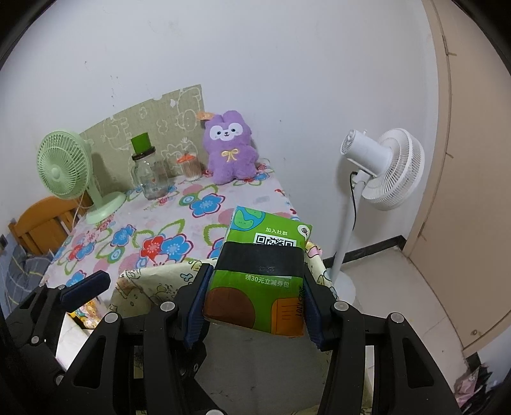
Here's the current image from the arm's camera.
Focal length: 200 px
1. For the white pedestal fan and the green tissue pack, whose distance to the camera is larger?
The white pedestal fan
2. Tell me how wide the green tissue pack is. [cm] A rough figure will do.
5 centimeters
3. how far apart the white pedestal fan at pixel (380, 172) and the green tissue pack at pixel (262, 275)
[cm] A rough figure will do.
59 centimeters
